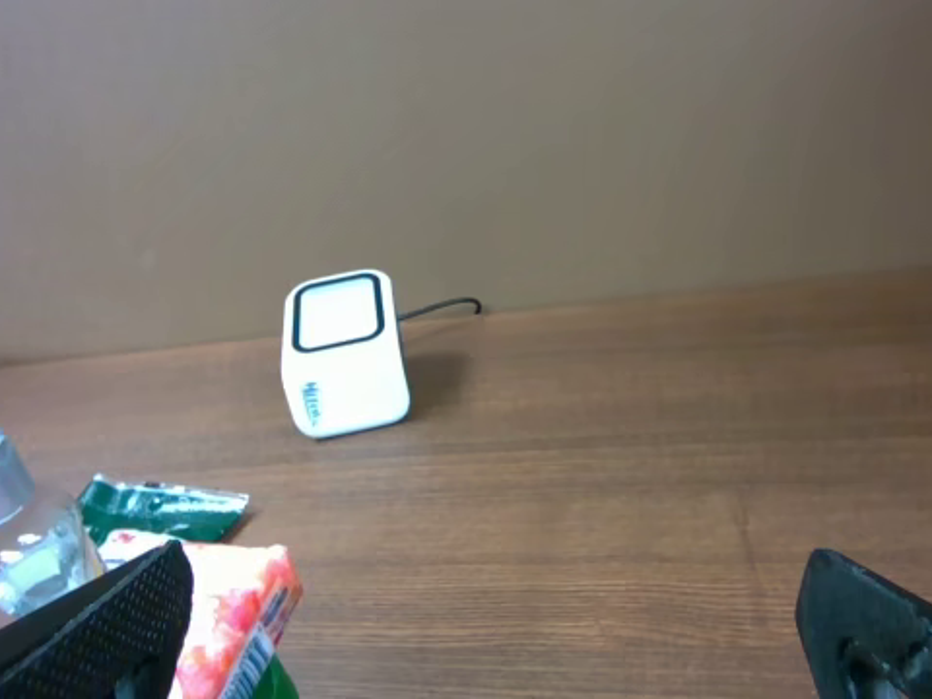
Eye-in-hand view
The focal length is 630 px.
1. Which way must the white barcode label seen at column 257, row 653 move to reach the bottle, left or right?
left
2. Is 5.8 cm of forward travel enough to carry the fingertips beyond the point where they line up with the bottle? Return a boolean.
false
